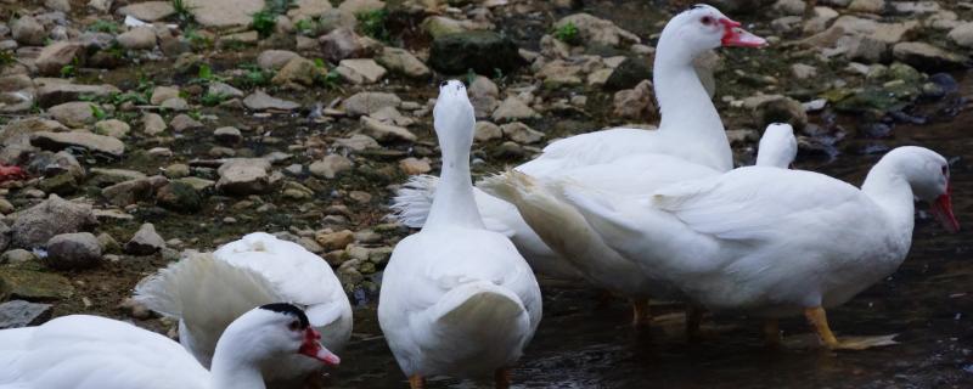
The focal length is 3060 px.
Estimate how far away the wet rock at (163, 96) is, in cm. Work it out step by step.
Endpoints: (149, 101), (179, 88)
Physical span ≈ 19.4 cm
Span in pixels = √((179 − 149)² + (101 − 88)²) = 33 px
Distance = focal length × physical span / span in pixels = 3060 × 19.4 / 33 = 1798.9 cm
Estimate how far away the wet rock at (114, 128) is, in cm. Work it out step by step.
Endpoints: (95, 123), (129, 132)
Physical span ≈ 20.2 cm
Span in pixels = √((129 − 95)² + (132 − 123)²) = 35 px
Distance = focal length × physical span / span in pixels = 3060 × 20.2 / 35 = 1766.1 cm
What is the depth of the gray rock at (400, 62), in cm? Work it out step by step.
Endpoints: (378, 53), (431, 73)
Physical span ≈ 37.9 cm
Span in pixels = √((431 − 378)² + (73 − 53)²) = 57 px
Distance = focal length × physical span / span in pixels = 3060 × 37.9 / 57 = 2034.6 cm
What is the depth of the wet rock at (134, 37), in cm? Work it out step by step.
Endpoints: (116, 37), (156, 37)
Physical span ≈ 26.7 cm
Span in pixels = 156 − 116 = 40 px
Distance = focal length × physical span / span in pixels = 3060 × 26.7 / 40 = 2042.5 cm
